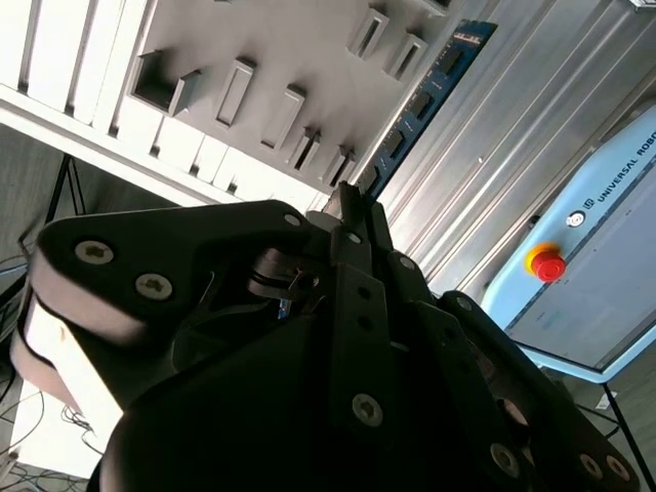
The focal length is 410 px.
Pixel (613, 141) and pixel (132, 237): which is further from the camera?
pixel (613, 141)
What is the distance between the camera and pixel (26, 357)? A rough figure will do.
8 centimetres
Hey, which is nearer the camera, pixel (49, 456) or pixel (324, 173)?
pixel (324, 173)
